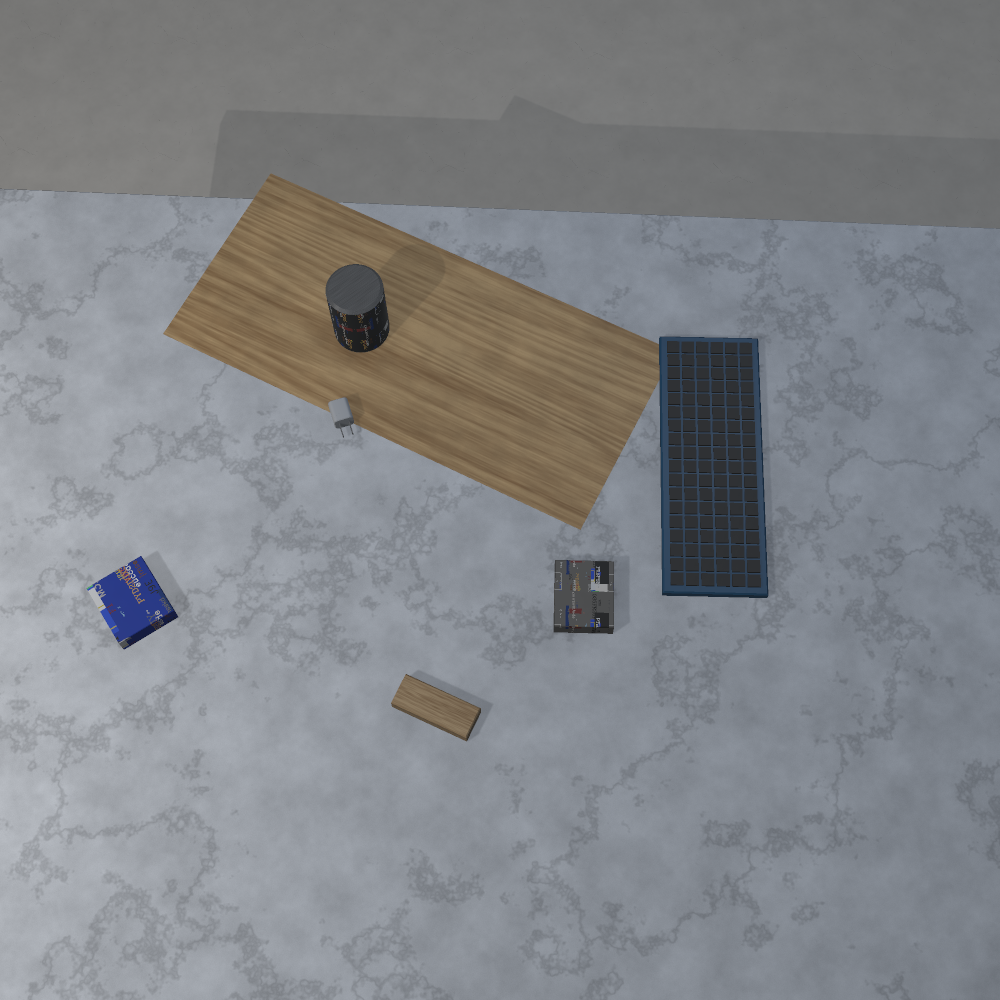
How far into the scene is the plug at (341, 413), counting from the camera? Use m. Digits only.
1.96
How far into the scene is the keyboard at (711, 468), counting from the camera? Use m. Digits only.
1.93
How far into the scene is the box at (132, 602), counting from the camera? Use m. Digits only.
1.86
How far into the scene is the can at (358, 307), counting from the camera? Use m. Digits only.
1.92
